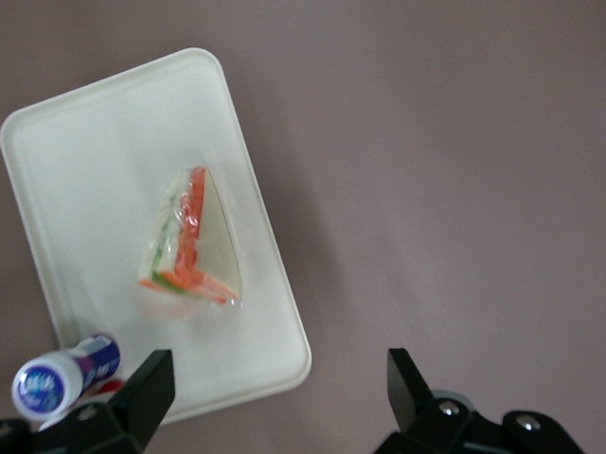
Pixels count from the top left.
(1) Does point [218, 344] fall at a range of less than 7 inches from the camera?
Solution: No
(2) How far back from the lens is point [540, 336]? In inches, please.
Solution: 14.8 inches
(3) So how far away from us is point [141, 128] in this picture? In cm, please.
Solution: 40.5 centimeters
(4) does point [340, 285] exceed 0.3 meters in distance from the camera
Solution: Yes
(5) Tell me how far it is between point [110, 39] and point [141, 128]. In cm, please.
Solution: 11.0 centimeters
